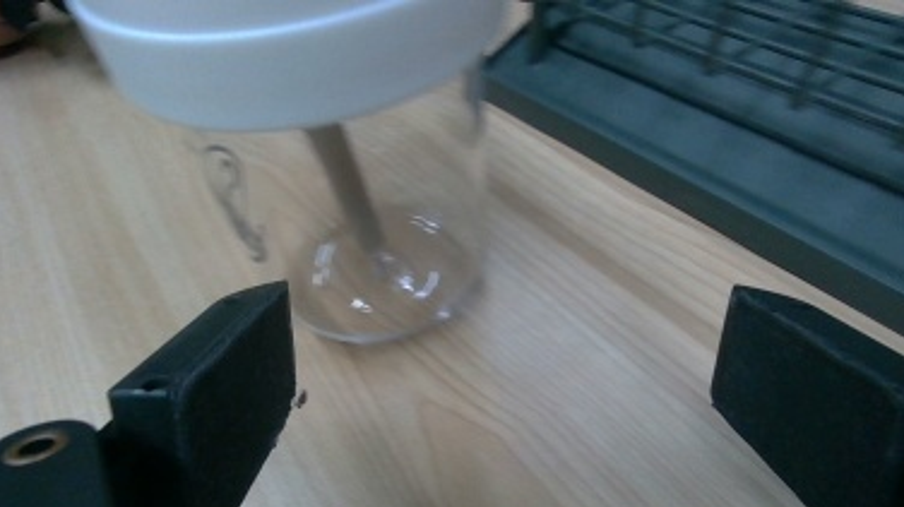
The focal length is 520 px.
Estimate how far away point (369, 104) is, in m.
0.091
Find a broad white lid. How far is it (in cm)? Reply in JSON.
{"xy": [229, 66], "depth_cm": 8.1}
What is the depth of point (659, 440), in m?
0.137
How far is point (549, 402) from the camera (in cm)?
14.7
